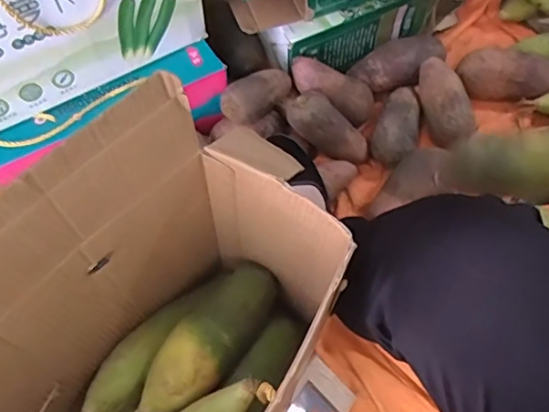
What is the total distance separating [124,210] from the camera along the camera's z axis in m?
0.377

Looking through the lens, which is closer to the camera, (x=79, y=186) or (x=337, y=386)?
(x=79, y=186)

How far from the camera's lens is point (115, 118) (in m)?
0.310

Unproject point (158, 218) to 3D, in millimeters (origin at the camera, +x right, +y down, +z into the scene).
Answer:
(-92, 10, 420)

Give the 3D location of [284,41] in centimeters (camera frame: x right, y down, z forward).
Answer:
(1.4, -24.7, 79.7)

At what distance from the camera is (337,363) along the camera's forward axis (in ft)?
2.248

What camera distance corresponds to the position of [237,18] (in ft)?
2.591

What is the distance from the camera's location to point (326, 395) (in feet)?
2.094

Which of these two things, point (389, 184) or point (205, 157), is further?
point (389, 184)

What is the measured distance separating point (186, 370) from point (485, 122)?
25.79 inches

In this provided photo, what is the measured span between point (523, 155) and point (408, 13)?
1.664 feet

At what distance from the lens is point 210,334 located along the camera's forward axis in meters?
0.466

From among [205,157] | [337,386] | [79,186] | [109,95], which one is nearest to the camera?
[79,186]

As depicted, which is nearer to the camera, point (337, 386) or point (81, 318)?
point (81, 318)

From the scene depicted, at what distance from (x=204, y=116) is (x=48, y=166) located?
1.627 ft

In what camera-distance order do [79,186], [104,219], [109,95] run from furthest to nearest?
[109,95] > [104,219] > [79,186]

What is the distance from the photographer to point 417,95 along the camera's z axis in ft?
2.727

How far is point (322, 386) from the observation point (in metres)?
0.632

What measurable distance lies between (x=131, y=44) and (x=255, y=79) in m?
0.176

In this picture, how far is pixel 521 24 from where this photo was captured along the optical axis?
960mm

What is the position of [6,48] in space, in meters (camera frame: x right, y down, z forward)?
(-0.304, -0.179, 0.605)

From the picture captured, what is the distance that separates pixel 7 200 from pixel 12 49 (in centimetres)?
40.3

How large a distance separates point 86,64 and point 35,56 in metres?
0.068
